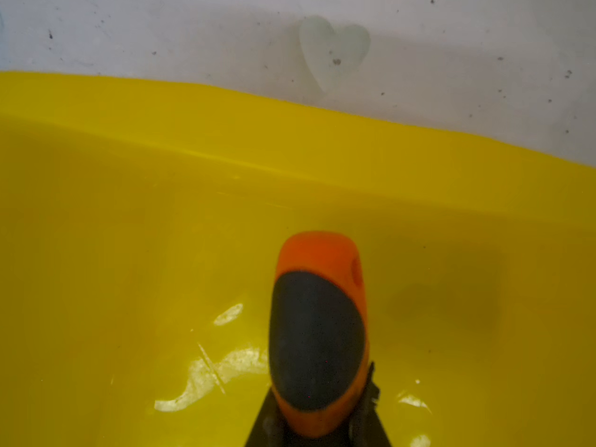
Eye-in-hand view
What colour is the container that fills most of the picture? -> Yellow
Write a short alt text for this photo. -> A two-tone handle held over a glossy plastic container, with a pale heart shape on the surface beyond.
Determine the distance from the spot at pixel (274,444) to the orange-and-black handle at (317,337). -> approx 0.021 metres
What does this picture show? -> A tool-like handle in orange and black is seen end-on above a shiny yellow container, with a speckled white surface beyond it.
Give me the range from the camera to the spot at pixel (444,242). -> Close to 0.132 metres.
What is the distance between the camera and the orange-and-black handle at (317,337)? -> The orange-and-black handle at (317,337) sits about 0.072 metres away.
